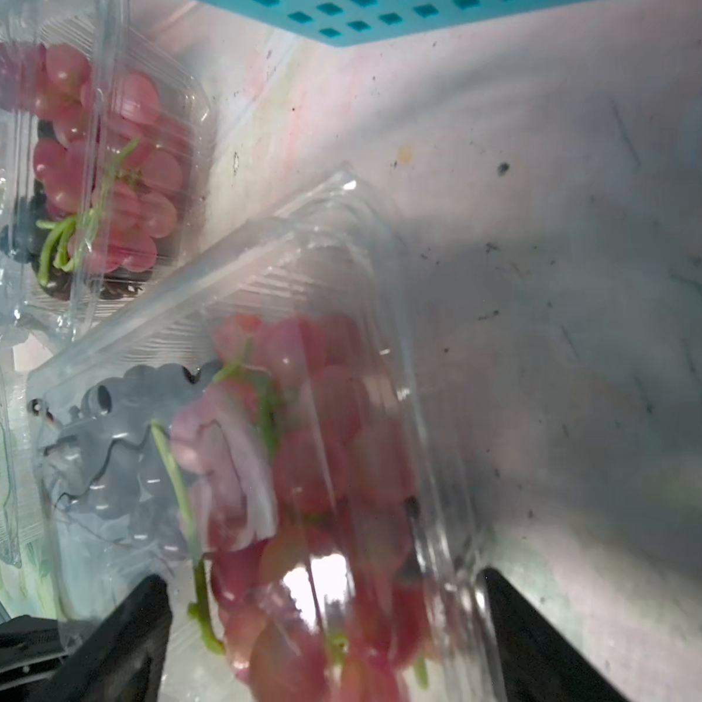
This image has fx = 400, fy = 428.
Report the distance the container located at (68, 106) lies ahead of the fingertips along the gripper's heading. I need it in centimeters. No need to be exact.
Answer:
12 centimeters
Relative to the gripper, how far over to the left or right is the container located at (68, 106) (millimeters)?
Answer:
98 millimeters left
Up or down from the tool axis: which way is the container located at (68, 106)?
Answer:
up
